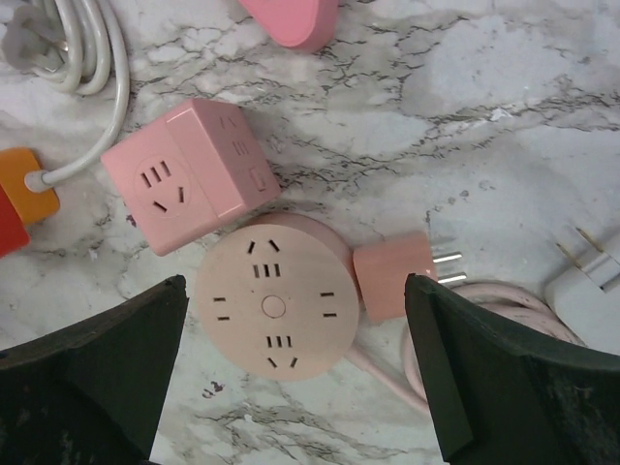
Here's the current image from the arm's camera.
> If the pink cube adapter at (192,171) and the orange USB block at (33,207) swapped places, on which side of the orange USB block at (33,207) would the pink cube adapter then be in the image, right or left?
left
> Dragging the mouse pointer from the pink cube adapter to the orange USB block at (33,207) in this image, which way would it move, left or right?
left
